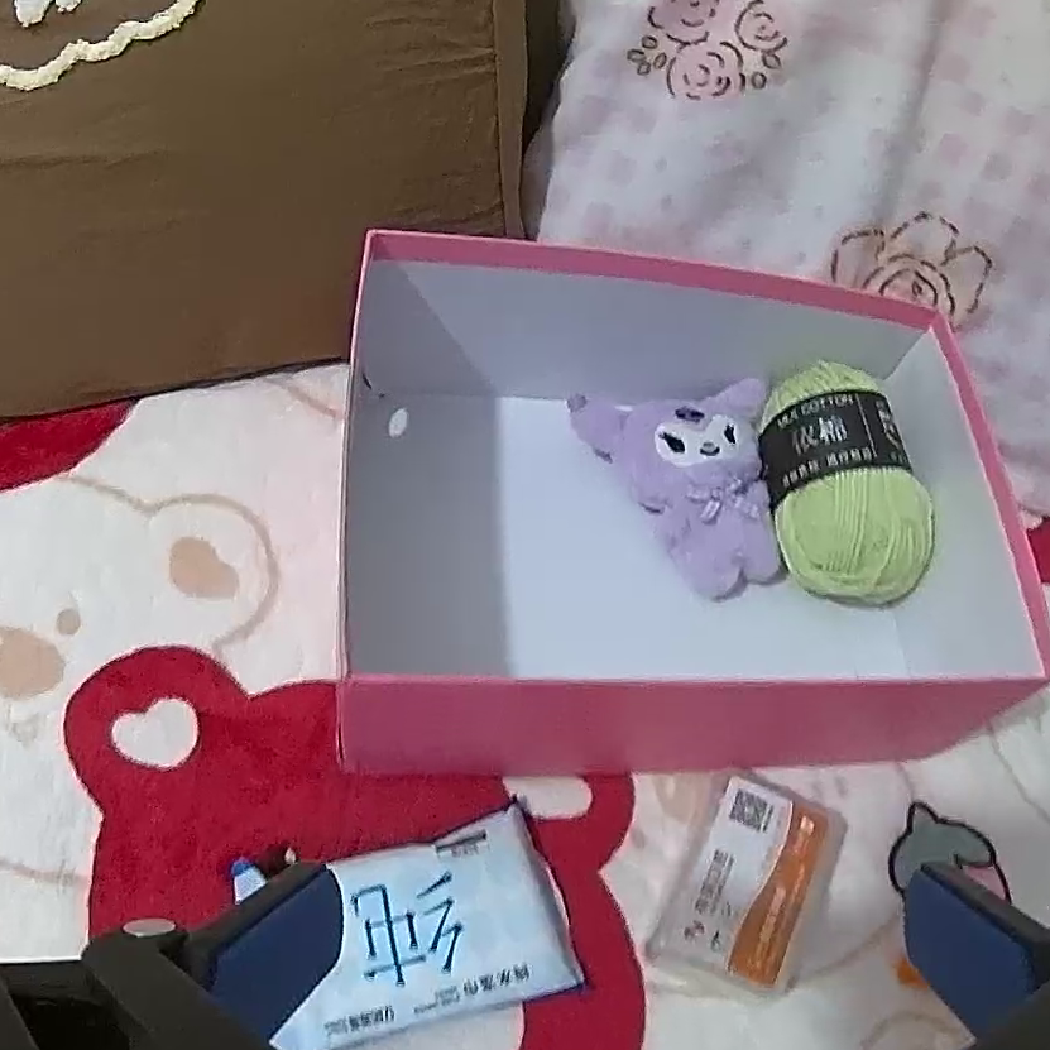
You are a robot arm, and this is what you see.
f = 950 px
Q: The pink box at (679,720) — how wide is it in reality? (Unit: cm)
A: about 31.2cm
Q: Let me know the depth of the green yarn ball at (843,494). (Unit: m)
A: about 0.425m
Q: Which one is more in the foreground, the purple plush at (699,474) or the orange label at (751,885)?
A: the orange label
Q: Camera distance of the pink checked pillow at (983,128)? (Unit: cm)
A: about 38.9cm
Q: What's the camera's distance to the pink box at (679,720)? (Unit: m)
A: about 0.348m
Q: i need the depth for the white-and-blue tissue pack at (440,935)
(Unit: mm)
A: about 347mm
